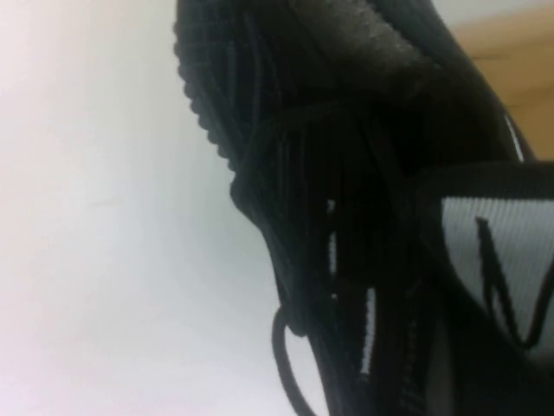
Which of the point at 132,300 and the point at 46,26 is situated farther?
the point at 46,26

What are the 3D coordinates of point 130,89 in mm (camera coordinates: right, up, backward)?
(-107, 95, -400)

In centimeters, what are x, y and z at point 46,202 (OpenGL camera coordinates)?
(-16.1, 0.8, -37.9)

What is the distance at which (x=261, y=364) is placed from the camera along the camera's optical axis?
1.135 ft

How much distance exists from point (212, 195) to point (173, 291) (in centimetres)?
7.3

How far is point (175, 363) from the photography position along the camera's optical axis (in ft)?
1.139

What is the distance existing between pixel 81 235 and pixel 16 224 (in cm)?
4.9

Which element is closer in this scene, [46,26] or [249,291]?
[249,291]

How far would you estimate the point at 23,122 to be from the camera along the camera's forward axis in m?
0.397

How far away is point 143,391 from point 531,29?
38.2 centimetres

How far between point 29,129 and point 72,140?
0.113ft

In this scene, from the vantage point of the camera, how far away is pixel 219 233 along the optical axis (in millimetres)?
369

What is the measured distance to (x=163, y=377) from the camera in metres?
0.345

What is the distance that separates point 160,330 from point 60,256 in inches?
3.53

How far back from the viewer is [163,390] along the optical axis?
34.3 cm

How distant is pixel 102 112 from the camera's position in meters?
0.396

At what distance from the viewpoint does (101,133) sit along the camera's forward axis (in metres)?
0.392

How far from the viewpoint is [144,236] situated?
370mm

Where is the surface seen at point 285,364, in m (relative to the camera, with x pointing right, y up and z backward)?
(0.010, -0.099, -0.344)

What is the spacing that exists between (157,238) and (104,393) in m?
0.107
